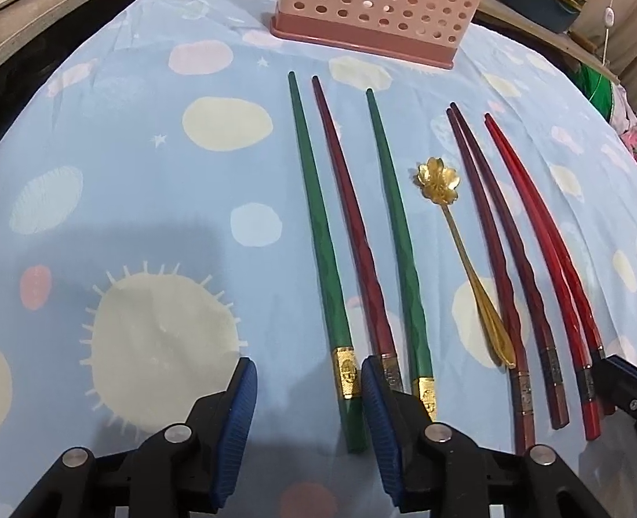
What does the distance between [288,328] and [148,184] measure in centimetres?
10.1

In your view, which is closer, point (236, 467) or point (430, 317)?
point (236, 467)

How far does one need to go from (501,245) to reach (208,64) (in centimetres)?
23.1

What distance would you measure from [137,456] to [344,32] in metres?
0.33

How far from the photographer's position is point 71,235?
137mm

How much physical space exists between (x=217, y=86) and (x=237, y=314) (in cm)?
16.3

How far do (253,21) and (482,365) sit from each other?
335 millimetres

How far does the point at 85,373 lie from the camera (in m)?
0.11

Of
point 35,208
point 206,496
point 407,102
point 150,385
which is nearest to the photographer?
point 206,496

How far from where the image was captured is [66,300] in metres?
0.12

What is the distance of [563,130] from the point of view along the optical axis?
0.963 ft

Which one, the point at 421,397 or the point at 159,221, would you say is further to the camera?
the point at 159,221

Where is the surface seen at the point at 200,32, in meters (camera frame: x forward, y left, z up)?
(0.257, 0.102, 0.202)

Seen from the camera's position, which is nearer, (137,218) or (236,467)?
(236,467)

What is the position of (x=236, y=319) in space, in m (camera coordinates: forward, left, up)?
(0.133, 0.031, -0.023)

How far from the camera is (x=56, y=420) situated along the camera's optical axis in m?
0.10

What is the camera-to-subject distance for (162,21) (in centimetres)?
26.9

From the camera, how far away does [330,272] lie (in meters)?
0.15

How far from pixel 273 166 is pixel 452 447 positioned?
0.504ft

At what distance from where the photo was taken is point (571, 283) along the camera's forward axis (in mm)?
175

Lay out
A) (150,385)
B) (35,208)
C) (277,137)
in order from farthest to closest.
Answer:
1. (277,137)
2. (35,208)
3. (150,385)

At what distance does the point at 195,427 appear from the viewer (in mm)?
79

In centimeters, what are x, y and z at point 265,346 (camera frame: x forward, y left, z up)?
(12.9, 2.0, -3.3)
